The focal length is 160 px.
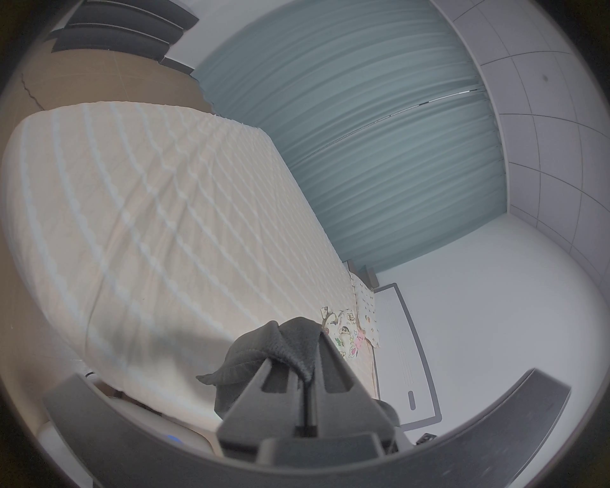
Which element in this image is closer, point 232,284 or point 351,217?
point 232,284

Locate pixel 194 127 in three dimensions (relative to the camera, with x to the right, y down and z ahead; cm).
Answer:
(-36.3, -38.5, 41.2)

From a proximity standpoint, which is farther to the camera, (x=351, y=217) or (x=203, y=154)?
(x=351, y=217)

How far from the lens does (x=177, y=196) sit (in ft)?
0.994

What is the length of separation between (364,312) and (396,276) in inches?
34.91

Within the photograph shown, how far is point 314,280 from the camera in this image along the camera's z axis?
83.0 centimetres

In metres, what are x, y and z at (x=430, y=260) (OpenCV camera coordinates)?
(1.595, 0.206, 1.755)

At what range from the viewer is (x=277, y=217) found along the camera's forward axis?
0.732 m

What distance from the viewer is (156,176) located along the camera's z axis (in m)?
0.263

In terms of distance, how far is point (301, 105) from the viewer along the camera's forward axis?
1276 millimetres

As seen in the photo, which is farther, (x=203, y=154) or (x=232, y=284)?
(x=203, y=154)

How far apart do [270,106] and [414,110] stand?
1400 mm

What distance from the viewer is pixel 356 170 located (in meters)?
1.527

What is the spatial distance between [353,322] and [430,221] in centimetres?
172.0

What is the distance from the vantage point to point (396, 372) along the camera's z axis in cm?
102.6

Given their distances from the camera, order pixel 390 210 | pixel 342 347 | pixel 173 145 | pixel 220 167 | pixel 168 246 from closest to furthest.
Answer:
1. pixel 168 246
2. pixel 173 145
3. pixel 220 167
4. pixel 342 347
5. pixel 390 210

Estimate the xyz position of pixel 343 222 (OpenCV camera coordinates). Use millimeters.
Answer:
(450, -239, 1837)

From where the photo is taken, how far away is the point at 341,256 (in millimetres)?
2085

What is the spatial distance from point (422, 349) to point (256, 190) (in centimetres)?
168.6

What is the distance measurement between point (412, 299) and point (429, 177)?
132.2 centimetres

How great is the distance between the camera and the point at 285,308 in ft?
1.692

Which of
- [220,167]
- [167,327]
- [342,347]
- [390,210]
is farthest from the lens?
[390,210]

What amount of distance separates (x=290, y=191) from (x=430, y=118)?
5.306 ft
